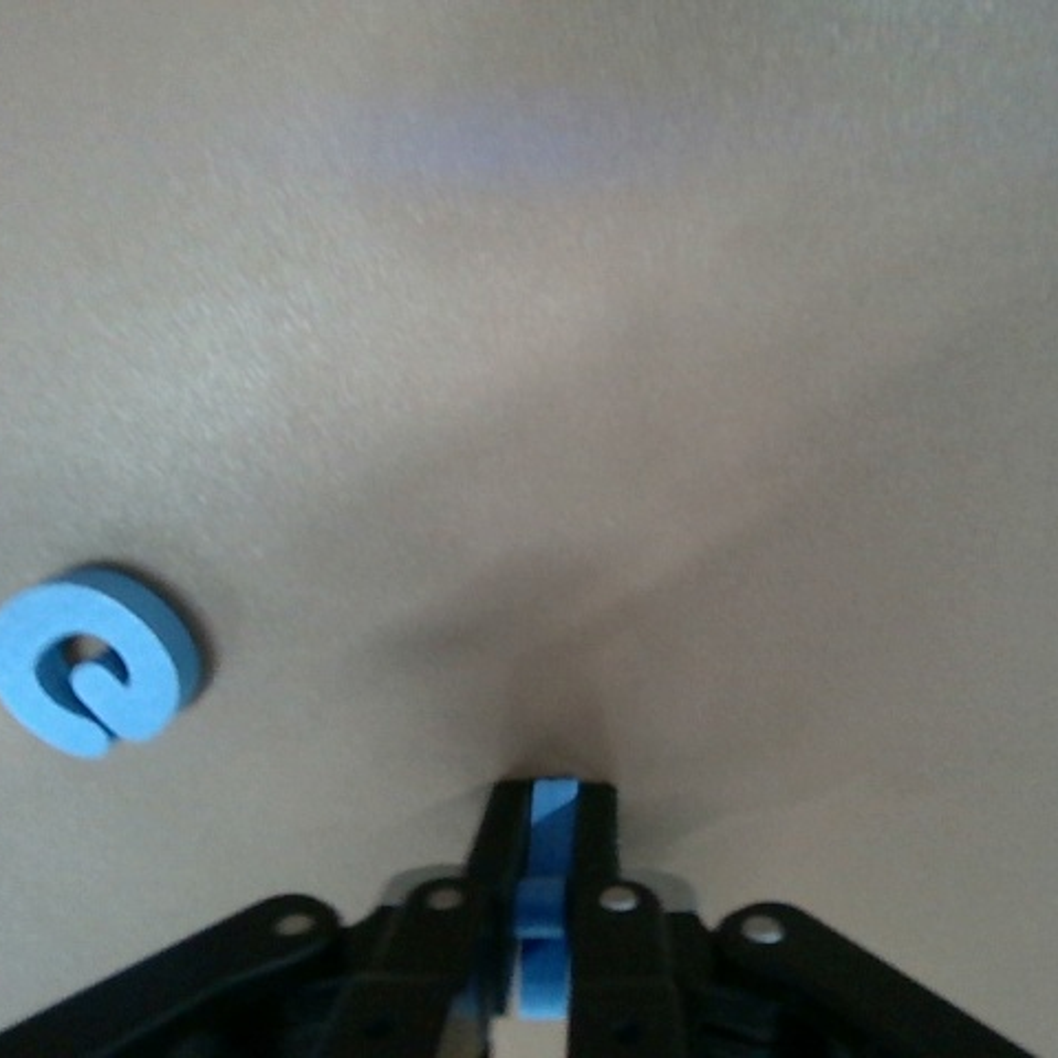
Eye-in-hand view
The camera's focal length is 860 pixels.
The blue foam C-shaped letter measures 31 millimeters across.
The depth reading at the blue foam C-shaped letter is 144 millimeters.
